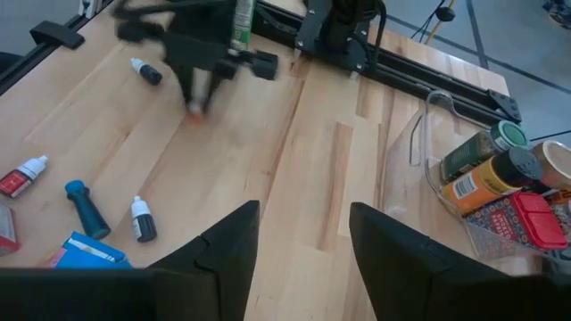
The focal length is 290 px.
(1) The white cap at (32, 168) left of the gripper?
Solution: Yes.
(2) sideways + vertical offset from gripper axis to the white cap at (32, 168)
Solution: 26.4cm to the left, then 5.2cm down.
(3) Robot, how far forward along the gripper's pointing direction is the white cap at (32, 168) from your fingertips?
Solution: 17.2cm.
